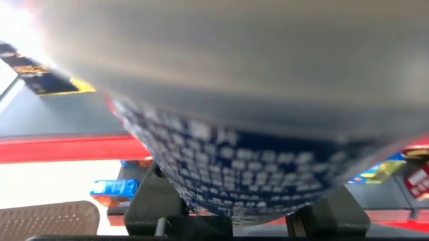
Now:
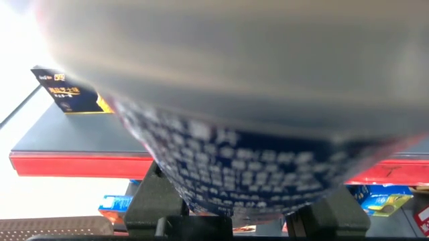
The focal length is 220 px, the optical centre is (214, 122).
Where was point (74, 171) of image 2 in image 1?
[53, 156]
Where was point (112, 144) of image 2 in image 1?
[92, 125]
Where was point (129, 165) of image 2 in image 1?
[112, 145]
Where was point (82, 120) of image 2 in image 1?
[57, 101]
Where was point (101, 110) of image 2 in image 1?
[77, 89]
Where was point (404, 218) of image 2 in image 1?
[395, 184]
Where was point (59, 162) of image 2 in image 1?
[36, 147]
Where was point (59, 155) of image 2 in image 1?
[35, 140]
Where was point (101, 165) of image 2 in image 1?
[82, 148]
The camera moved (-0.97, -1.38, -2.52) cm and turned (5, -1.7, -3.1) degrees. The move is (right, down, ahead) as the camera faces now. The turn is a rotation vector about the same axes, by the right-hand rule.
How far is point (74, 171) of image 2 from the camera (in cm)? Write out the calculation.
Match in image 1: (53, 156)
Lens distortion: small
Corrected for the turn = (53, 156) rotated by (-5, 1.7, 3.1) degrees = (58, 166)
Parallax in x = 58 - 74 = -16 px
Pixels from centre = 58 - 214 = -156 px
Depth = (focal length * move right - pixels from centre * move ahead) / parallax = (220 * (-0.97) - (-156) * (-2.52)) / (-16) = (-213.4 - 393.12) / (-16) = -606.52 / (-16) = 37.9 cm
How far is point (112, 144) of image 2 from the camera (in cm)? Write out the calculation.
Match in image 1: (92, 125)
Lens distortion: small
Corrected for the turn = (92, 125) rotated by (-5, 1.7, 3.1) degrees = (99, 138)
Parallax in x = 99 - 112 = -13 px
Pixels from centre = 99 - 214 = -115 px
Depth = (focal length * move right - pixels from centre * move ahead) / parallax = (220 * (-0.97) - (-115) * (-2.52)) / (-13) = (-213.4 - 289.8) / (-13) = -503.2 / (-13) = 38.7 cm
